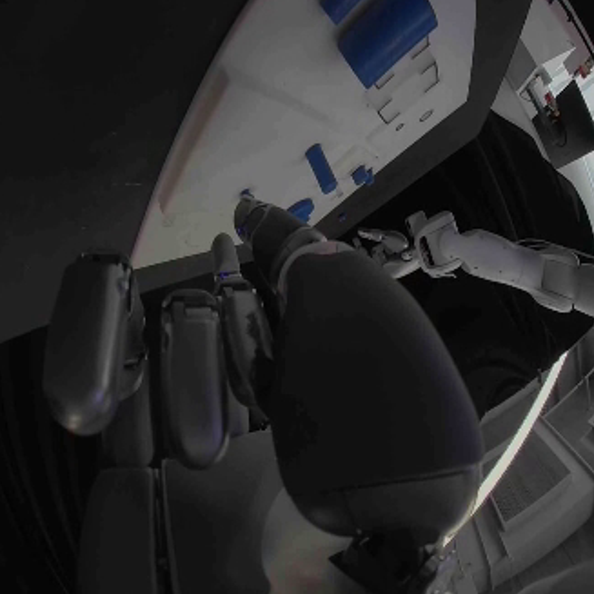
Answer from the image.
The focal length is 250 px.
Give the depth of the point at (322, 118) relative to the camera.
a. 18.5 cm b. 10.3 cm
a
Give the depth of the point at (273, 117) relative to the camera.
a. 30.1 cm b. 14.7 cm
b
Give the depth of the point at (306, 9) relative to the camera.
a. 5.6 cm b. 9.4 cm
b
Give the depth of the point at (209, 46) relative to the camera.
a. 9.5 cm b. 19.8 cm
a
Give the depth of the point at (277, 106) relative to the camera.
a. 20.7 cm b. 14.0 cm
b
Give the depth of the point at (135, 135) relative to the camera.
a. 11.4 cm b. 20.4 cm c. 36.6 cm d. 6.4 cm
a
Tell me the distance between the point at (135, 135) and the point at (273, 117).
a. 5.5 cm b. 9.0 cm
b
